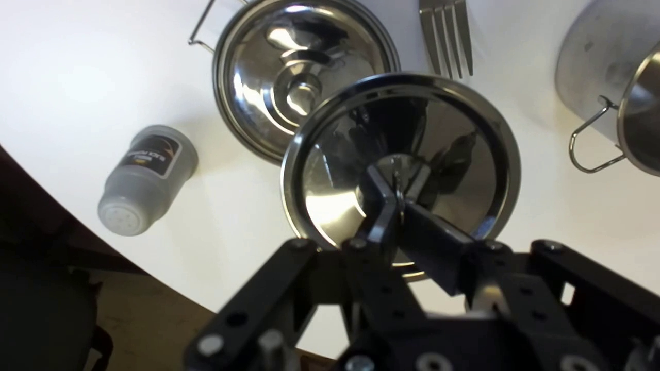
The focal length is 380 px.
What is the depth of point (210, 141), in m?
0.260
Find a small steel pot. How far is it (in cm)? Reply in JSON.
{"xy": [593, 67], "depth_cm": 19.7}
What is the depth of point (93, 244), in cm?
127.1
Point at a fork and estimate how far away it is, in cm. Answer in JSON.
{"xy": [462, 31], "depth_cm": 21.2}
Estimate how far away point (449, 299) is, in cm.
34.6
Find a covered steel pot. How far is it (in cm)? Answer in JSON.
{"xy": [309, 67], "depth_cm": 19.2}
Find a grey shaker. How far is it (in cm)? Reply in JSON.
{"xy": [149, 175], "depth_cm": 23.2}
